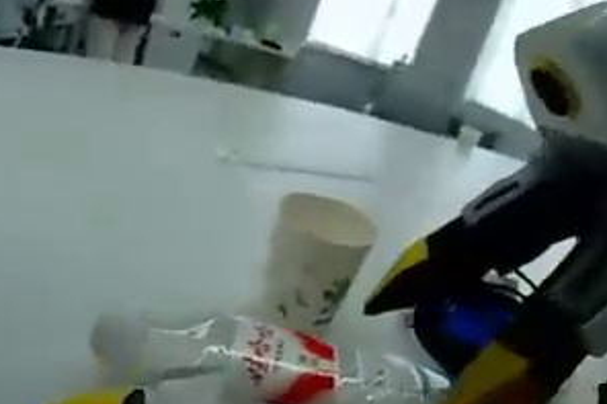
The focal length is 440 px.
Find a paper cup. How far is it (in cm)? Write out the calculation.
Pixel: (312, 284)
Edge pixels: (271, 250), (353, 276)
Size in pixels = √((353 - 271)² + (276 - 250)²) = 86 px
Physical size ≈ 5.3 cm
Distance from the camera = focal length · physical size / size in pixels = 440 · 5.3 / 86 = 27.1 cm
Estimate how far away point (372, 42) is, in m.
3.72
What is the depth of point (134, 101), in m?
0.65
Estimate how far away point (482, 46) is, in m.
2.94
